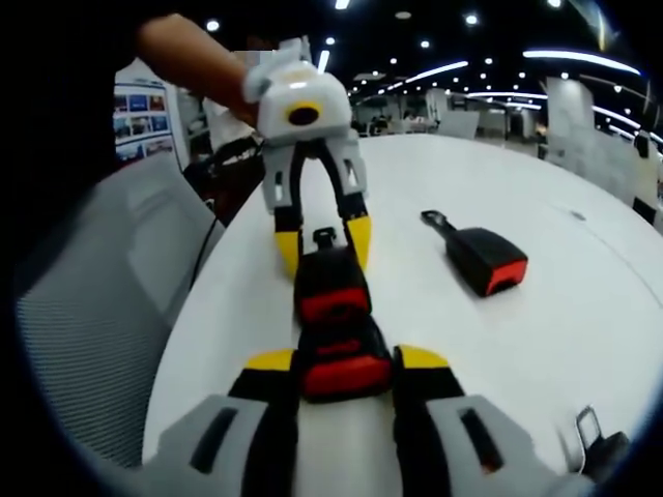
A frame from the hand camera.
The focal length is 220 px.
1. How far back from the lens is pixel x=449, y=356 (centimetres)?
11.0 centimetres.
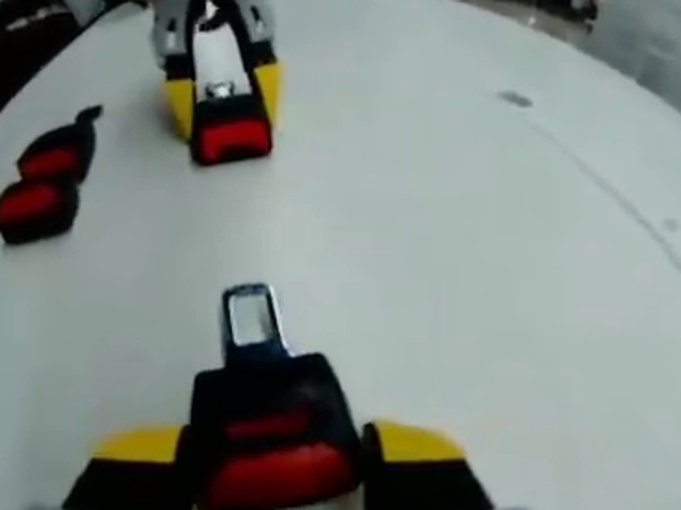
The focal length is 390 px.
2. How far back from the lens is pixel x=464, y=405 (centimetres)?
13.9 centimetres.
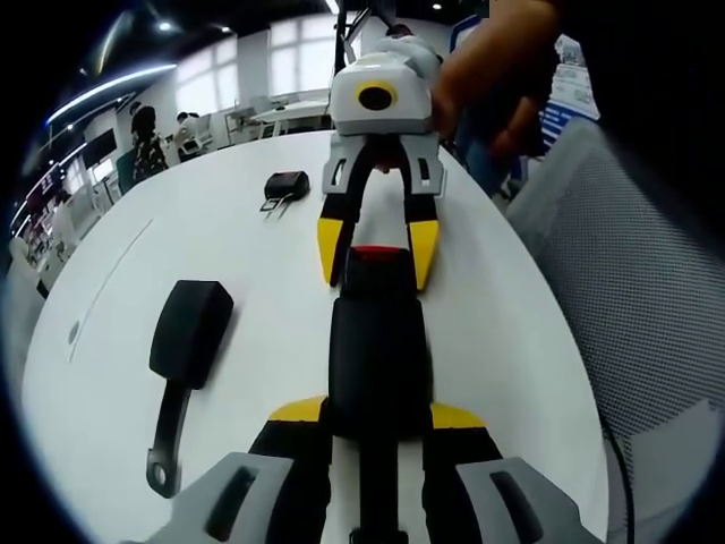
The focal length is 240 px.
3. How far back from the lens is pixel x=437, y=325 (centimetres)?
15.6 centimetres.
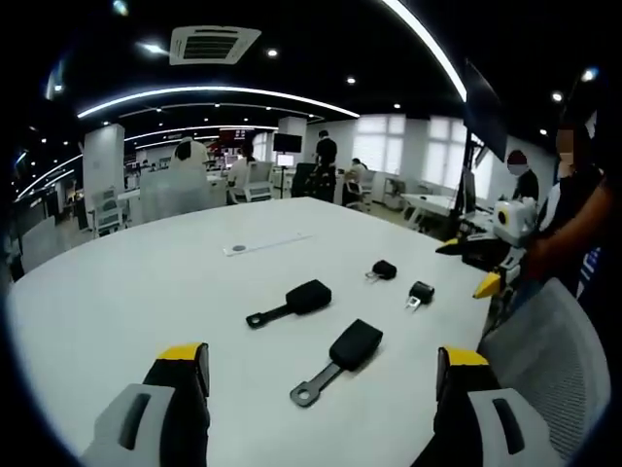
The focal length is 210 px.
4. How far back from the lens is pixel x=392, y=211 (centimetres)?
417.1 centimetres.
